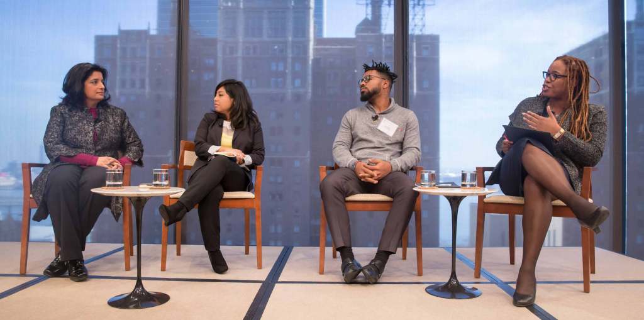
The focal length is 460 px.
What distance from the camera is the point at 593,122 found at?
99.3 inches

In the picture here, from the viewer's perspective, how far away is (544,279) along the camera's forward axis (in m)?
2.59

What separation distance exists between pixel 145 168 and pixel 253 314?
7.48 feet

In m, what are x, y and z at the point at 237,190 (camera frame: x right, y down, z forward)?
(-0.53, 0.19, 2.88)

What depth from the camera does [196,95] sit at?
151 inches

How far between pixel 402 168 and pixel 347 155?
0.37 m

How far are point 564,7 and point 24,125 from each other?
173 inches

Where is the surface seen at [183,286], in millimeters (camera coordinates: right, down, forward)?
(-700, 644, 2344)

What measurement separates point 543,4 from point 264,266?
299cm

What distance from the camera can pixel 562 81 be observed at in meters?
2.60

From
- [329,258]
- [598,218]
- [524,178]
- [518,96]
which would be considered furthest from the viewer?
[518,96]

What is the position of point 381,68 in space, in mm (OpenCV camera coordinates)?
(406, -624, 3162)

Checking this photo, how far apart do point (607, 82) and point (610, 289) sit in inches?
78.4

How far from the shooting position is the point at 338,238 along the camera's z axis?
254cm

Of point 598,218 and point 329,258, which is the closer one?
point 598,218

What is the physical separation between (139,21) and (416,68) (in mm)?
2303

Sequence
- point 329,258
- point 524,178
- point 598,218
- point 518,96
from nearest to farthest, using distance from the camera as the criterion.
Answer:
point 598,218 → point 524,178 → point 329,258 → point 518,96

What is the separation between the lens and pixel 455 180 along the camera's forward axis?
3711 mm

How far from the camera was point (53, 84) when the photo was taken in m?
3.65

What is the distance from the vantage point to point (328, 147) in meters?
3.85

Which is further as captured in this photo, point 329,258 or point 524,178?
point 329,258

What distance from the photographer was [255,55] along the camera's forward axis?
384cm

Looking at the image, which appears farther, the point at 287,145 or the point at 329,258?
the point at 287,145
